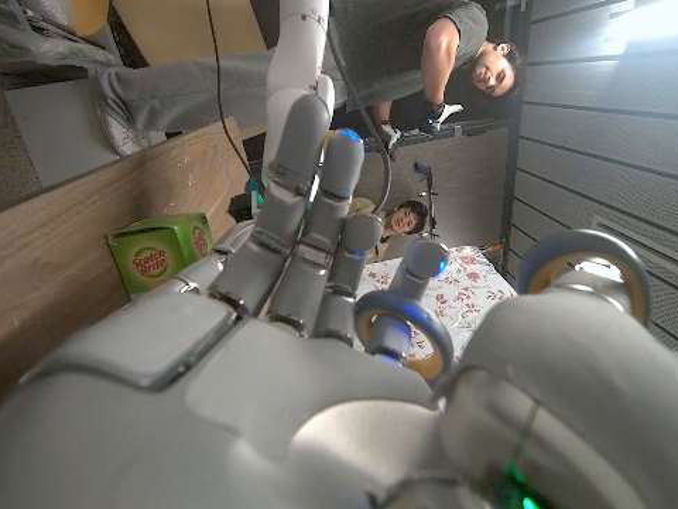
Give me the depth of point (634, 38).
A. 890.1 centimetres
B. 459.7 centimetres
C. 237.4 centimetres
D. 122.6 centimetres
D
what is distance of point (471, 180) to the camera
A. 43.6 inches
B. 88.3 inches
B
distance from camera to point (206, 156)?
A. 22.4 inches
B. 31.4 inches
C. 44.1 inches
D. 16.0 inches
A
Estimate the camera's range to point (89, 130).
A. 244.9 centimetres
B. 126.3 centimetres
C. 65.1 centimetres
B
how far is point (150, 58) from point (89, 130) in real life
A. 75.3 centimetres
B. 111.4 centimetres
A
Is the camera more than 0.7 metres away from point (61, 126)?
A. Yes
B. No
A
